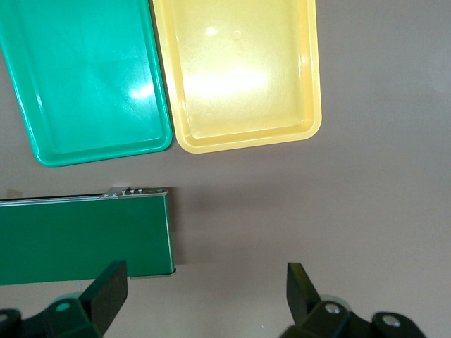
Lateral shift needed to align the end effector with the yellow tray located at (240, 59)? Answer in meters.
right: 0.038 m
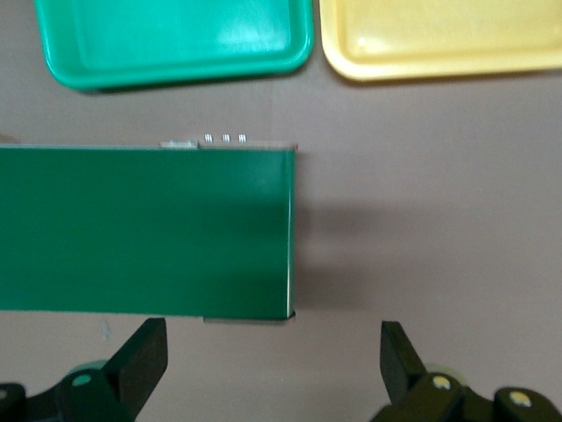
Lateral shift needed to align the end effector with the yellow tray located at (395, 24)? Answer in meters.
right: 0.103 m
